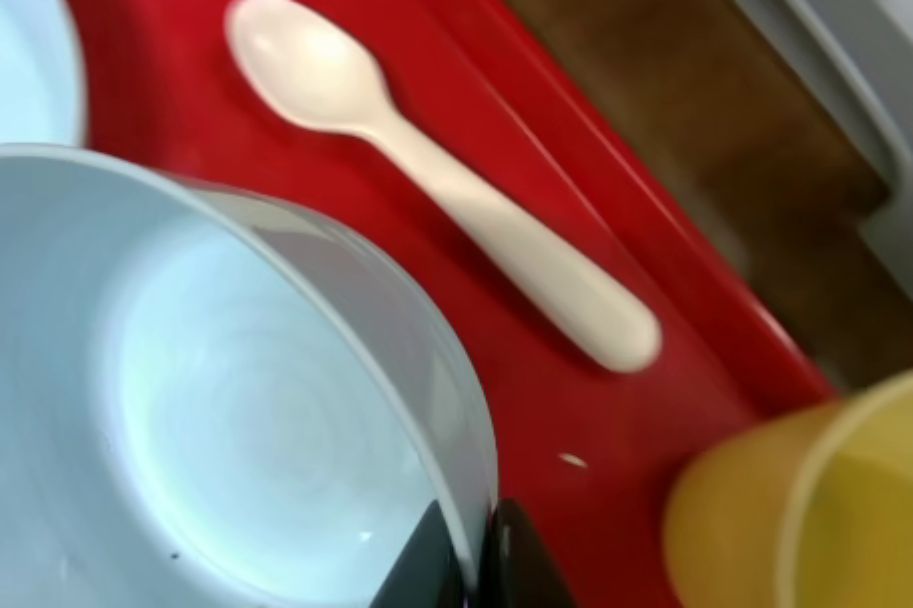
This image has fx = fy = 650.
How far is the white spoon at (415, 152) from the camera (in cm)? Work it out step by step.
Actual size ≈ 16.0 cm
Opposite edges: (229, 7), (659, 343)
Size in pixels = √((659 - 229)² + (343 - 7)²) = 546 px
Depth = focal length · actual size / size in pixels = 650 · 16.0 / 546 = 19.0 cm
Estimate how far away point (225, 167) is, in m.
0.196
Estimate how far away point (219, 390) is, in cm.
14.2
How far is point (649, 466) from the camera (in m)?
0.183
